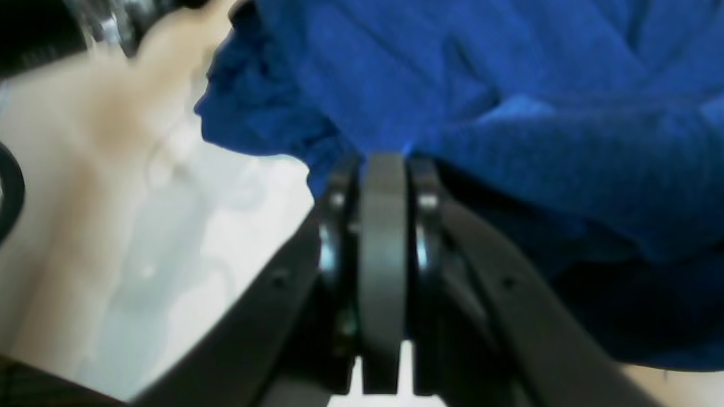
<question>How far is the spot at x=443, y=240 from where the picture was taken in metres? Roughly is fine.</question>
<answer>around 0.10 meters</answer>
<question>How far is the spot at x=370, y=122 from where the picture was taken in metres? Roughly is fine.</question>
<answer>around 0.34 meters</answer>
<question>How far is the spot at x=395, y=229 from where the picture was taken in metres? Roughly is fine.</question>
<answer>around 0.09 meters</answer>
